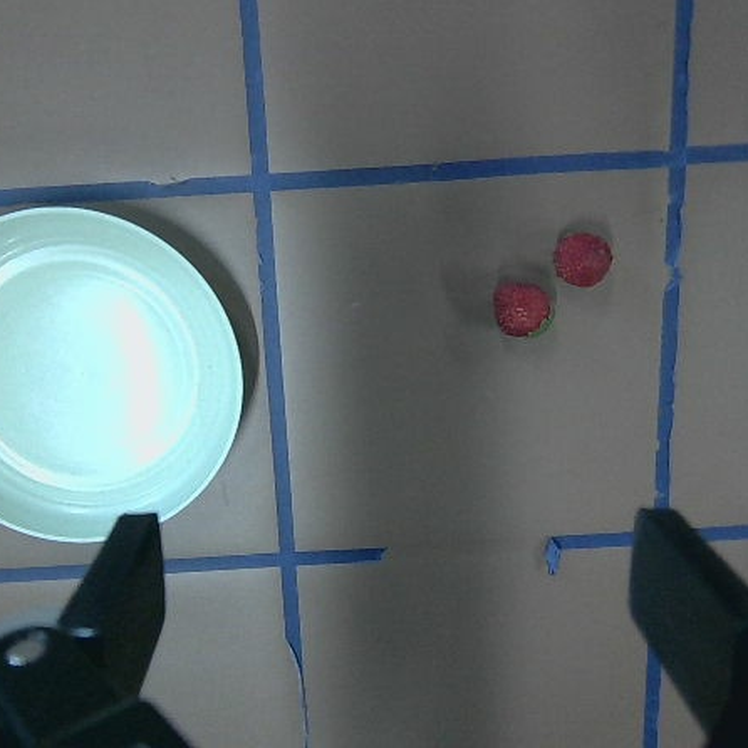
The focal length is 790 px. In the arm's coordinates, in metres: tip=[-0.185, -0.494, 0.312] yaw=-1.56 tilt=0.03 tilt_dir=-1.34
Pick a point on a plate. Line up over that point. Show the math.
Plate: at (69, 378)
Where the gripper would land: (355, 302)
Error right in the image: about -0.172 m
Error up in the image: about -0.042 m
Image right, in the arm's axes = (cos(yaw), sin(yaw)) = (cos(-1.56), sin(-1.56)) = (0.011, -1.000)
Image up, in the arm's axes = (-sin(yaw), cos(yaw)) = (1.000, 0.011)
Move = error right * image right + error up * image up = -0.172 * (0.011, -1.000) + (-0.042) * (1.000, 0.011) = (-0.044, 0.172) m
New position = tip + move = (-0.185, -0.494) + (-0.044, 0.172) = (-0.229, -0.322) m
Length of the move = sqrt((-0.044)^2 + 0.172^2) = 0.178 m
Lined up to begin with (within 0.02 m)? 0.178 >= 0.02, so no
